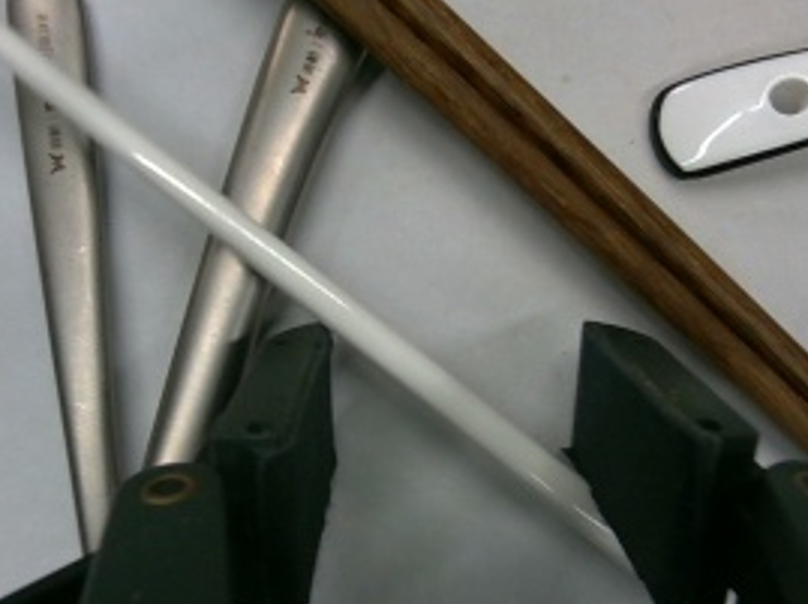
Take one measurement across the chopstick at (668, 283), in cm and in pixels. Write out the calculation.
Physical span ≈ 1.3 cm
Edge pixels: (650, 303), (699, 249)
Apparent span = √((699 − 650)² + (303 − 249)²) = 73 px
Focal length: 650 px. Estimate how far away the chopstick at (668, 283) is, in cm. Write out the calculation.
Depth = focal length × physical span / apparent span = 650 × 1.3 / 73 = 11.6 cm
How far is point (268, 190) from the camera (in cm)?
10.9
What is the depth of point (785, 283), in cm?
11.5
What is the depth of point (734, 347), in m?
0.11
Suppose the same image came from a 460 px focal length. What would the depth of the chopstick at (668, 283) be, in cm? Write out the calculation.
Depth = focal length × physical span / apparent span = 460 × 1.3 / 73 = 8.2 cm
